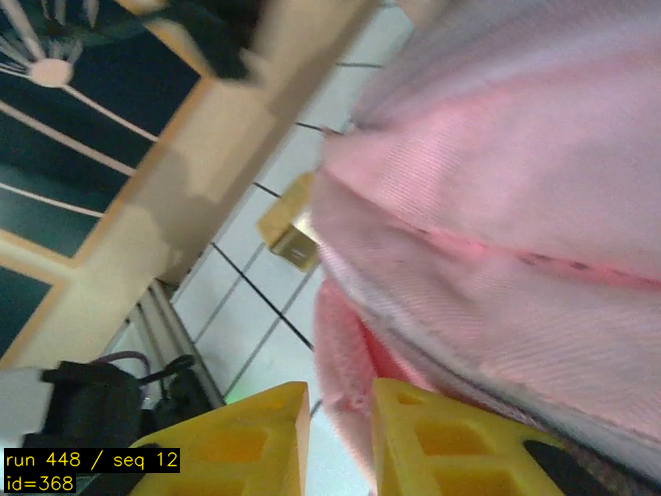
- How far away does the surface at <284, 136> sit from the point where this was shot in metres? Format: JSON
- {"value_m": 0.565}
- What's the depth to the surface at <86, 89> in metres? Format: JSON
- {"value_m": 0.491}
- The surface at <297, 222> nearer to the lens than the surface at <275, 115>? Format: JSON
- {"value": true}
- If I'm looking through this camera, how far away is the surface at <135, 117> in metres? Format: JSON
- {"value_m": 0.530}
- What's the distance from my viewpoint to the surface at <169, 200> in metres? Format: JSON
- {"value_m": 0.592}
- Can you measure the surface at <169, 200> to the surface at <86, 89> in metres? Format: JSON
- {"value_m": 0.172}
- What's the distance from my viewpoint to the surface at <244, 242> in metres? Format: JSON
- {"value_m": 0.504}
